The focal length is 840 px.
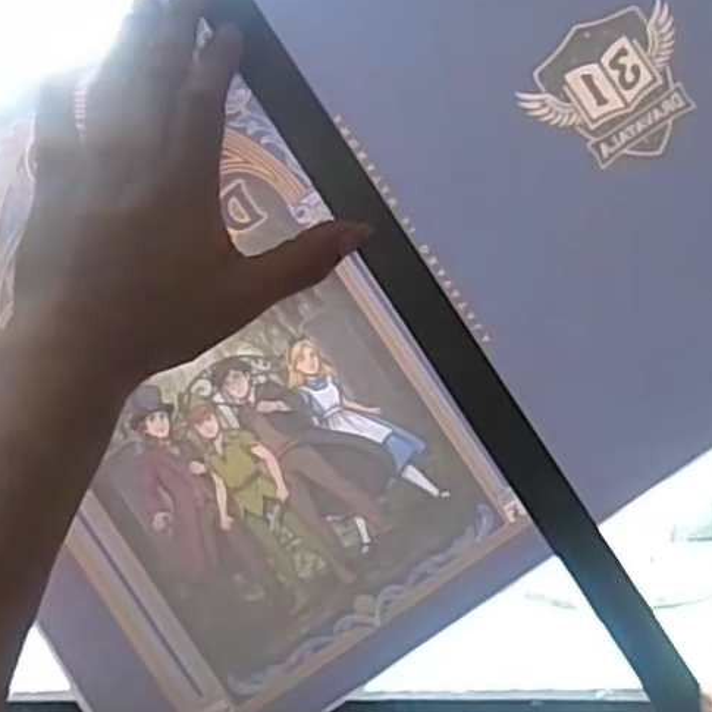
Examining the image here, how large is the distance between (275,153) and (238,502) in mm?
159

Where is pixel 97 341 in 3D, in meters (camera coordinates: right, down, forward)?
(-0.101, -0.007, 0.342)

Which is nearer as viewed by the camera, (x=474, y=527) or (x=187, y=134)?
(x=187, y=134)

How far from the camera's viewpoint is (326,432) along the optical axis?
15.37 inches

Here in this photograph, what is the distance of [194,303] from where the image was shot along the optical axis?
35.8 cm

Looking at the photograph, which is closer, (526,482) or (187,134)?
(187,134)

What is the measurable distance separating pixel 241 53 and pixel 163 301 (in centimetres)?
11.7

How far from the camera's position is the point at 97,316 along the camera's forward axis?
0.34 meters

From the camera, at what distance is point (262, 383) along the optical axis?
0.39 meters

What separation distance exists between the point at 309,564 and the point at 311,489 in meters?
0.03

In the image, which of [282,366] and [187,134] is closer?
[187,134]

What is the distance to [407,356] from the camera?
0.38 meters

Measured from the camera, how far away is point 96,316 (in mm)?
341

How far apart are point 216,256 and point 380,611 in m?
0.18

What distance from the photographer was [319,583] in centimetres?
39.7

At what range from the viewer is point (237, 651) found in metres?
0.40

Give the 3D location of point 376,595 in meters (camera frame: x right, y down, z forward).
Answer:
(0.010, 0.107, 0.396)

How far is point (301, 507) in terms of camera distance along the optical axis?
0.40m

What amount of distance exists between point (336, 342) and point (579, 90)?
0.16 metres

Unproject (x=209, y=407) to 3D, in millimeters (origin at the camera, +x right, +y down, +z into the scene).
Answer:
(-66, 22, 393)

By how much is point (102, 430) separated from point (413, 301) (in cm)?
14.1
